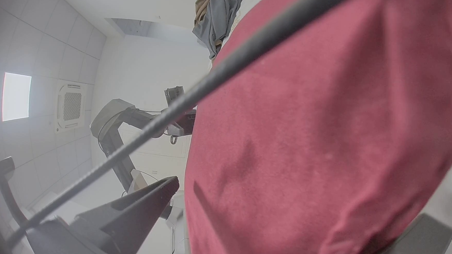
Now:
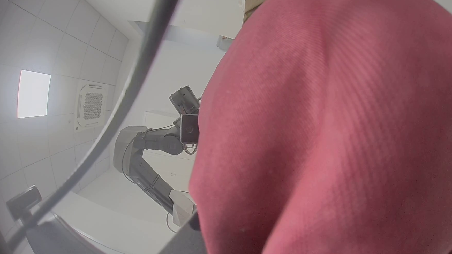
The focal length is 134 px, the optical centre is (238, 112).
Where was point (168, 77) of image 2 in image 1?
[146, 73]
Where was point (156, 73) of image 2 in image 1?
[134, 70]
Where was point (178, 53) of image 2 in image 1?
[156, 49]
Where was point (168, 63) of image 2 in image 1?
[146, 59]
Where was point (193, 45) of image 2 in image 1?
[171, 41]
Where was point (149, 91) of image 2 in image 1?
[128, 88]
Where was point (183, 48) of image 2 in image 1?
[161, 44]
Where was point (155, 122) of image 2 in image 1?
hidden
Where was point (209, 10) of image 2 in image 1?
[182, 5]
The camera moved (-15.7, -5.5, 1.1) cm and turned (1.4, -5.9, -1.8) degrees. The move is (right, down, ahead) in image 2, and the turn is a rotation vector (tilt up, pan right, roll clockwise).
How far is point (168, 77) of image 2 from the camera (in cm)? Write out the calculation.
Match in image 1: (146, 73)
Lens distortion: too large to triangulate
Depth by eye ≈ 267.9 cm
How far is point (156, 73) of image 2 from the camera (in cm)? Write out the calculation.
Match in image 1: (134, 70)
Lens distortion: too large to triangulate
Depth by eye ≈ 261.5 cm
